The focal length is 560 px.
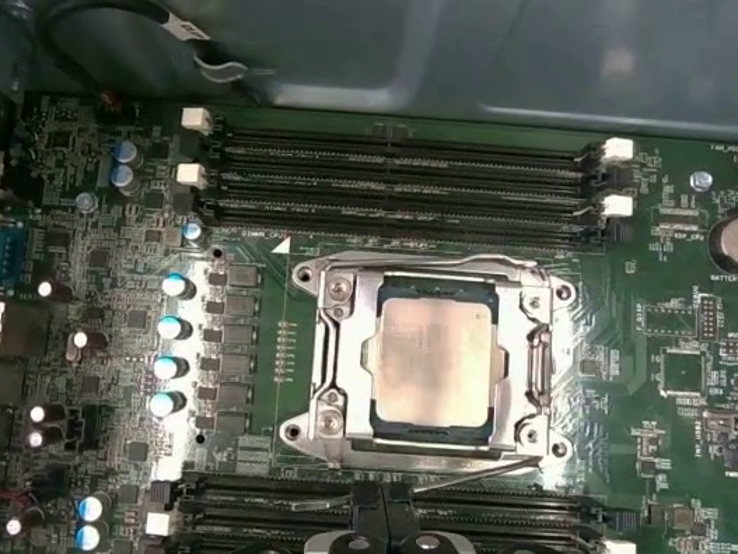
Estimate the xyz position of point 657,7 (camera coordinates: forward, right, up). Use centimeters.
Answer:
(14.6, 7.4, 6.9)

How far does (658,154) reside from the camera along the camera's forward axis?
216mm

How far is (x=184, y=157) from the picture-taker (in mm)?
204

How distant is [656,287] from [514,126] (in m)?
0.08

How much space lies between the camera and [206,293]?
19.7 cm

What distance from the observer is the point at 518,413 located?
0.19 metres

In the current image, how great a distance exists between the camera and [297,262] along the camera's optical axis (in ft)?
0.66

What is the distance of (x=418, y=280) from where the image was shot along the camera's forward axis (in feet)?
0.65

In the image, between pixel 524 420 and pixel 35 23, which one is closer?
pixel 35 23

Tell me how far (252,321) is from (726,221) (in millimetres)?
177

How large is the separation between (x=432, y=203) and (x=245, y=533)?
132 millimetres

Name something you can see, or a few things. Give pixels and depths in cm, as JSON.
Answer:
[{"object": "cpu", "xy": [436, 357], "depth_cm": 19.1}, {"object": "green motherboard", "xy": [684, 372], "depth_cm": 20.4}]

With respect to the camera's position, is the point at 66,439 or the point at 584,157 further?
the point at 584,157

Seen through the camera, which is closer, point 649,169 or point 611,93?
point 611,93

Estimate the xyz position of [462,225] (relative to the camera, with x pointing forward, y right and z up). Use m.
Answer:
(0.204, 0.034, 0.018)

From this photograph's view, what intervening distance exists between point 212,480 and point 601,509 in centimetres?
13.0

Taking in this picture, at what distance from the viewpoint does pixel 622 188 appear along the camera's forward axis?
19.5 centimetres

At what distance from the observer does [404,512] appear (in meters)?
0.13
